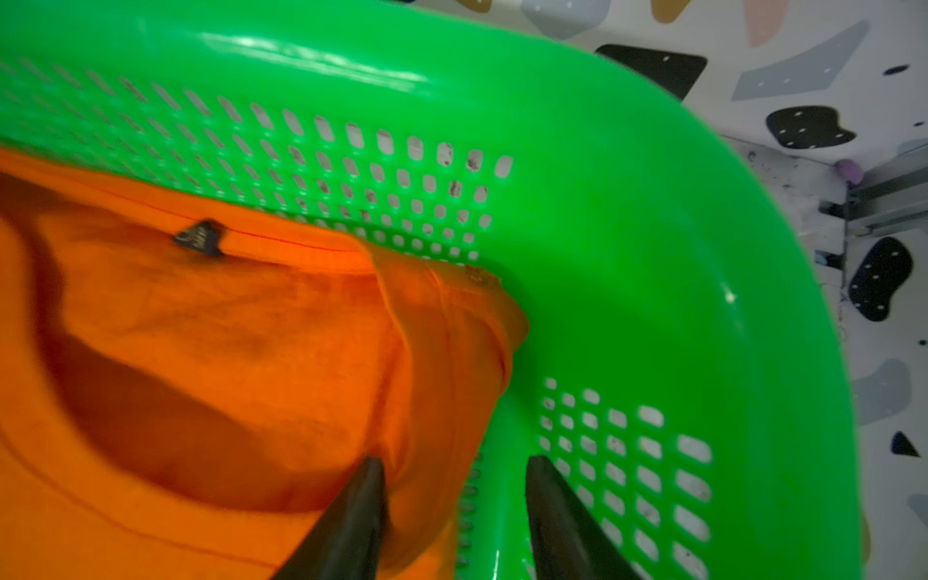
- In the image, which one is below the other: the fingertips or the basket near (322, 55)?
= the fingertips
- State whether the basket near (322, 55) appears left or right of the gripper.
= left
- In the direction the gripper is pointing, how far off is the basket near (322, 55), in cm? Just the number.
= 1.9
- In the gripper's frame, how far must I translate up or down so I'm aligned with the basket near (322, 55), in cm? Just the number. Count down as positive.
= -9.8
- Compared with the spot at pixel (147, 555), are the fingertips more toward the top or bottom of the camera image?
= top
